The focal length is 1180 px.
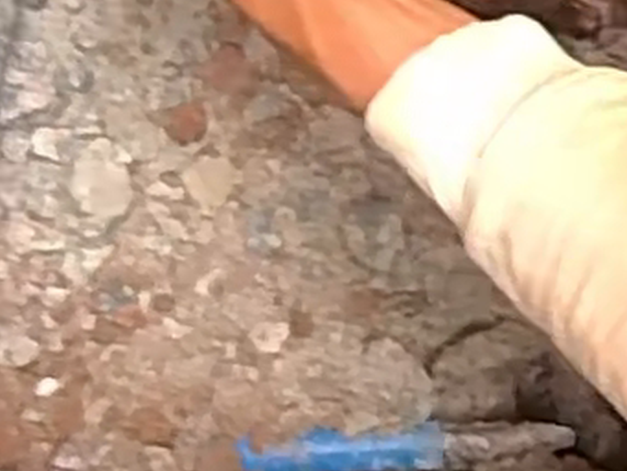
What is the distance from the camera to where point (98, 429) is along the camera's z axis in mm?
499

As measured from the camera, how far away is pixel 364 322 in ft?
1.633

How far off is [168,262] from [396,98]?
0.200 meters

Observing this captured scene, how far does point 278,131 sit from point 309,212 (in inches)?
1.79

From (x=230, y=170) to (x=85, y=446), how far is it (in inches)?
5.62

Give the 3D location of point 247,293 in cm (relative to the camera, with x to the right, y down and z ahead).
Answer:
(-2.9, 2.5, 51.3)

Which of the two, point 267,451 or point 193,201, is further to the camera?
point 193,201

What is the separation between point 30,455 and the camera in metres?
0.484

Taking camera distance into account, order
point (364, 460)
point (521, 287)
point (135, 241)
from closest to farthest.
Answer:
point (521, 287) < point (364, 460) < point (135, 241)

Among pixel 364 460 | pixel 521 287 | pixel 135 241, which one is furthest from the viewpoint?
pixel 135 241

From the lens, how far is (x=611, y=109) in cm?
34.0

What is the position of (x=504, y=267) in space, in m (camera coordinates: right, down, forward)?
(0.058, 0.010, 0.357)

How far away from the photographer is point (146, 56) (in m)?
0.575

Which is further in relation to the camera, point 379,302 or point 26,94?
point 26,94

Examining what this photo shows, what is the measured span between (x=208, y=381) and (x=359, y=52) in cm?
17.6

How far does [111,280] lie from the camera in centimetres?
53.2

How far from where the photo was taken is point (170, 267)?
20.94 inches

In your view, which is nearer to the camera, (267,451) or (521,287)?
(521,287)

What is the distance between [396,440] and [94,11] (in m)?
0.269

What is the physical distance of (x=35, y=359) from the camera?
20.23 inches

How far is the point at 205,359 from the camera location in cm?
50.0

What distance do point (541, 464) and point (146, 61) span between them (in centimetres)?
26.4

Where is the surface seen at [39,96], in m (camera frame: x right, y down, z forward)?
(-0.136, -0.069, 0.584)
